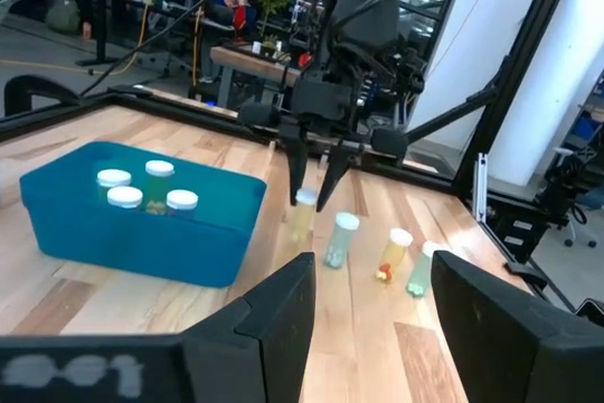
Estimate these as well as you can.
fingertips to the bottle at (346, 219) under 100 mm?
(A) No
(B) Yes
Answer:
(A)
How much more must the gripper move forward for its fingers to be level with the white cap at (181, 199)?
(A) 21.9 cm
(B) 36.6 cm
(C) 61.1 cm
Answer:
(A)
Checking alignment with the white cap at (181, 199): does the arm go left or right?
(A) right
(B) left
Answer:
(B)
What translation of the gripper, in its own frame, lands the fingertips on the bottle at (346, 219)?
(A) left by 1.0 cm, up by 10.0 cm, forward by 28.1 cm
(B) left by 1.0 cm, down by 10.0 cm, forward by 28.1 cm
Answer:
(B)
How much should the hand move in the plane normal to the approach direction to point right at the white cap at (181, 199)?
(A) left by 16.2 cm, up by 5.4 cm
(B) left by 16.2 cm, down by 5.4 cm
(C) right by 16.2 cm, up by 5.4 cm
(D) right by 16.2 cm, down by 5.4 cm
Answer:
(B)
